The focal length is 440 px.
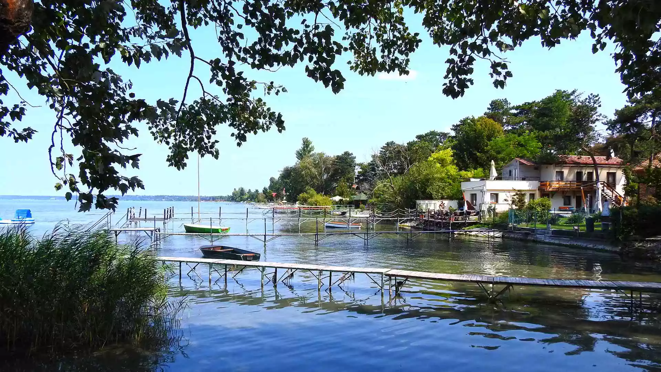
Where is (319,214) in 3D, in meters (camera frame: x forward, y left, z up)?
(63.28, 1.60, -4.07)

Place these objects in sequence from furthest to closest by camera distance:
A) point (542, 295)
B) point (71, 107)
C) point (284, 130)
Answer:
point (542, 295)
point (284, 130)
point (71, 107)

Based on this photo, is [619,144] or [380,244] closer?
[619,144]

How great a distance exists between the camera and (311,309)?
1196cm

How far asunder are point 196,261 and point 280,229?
29.9 metres

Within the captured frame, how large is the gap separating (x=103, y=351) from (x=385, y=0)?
297 inches

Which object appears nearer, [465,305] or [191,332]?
[191,332]

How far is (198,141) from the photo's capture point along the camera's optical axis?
732cm

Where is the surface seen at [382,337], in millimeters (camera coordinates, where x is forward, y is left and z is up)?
(9422, -1114, -3224)

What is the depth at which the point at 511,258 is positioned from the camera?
2292cm

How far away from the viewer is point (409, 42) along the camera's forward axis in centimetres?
713

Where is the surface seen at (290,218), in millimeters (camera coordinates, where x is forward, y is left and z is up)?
(59969, 5451, -4422)

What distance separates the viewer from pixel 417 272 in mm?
13508

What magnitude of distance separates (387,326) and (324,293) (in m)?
4.10

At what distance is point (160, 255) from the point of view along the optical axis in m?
24.4

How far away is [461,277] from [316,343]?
5.95 metres

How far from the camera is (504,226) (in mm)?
34812

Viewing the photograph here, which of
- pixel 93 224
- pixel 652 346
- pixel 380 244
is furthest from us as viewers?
pixel 380 244

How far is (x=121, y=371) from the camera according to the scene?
22.9ft

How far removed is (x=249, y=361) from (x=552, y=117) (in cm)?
5367

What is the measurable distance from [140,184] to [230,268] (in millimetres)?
15264

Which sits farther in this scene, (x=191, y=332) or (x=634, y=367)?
(x=191, y=332)

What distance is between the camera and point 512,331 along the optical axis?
32.2 feet
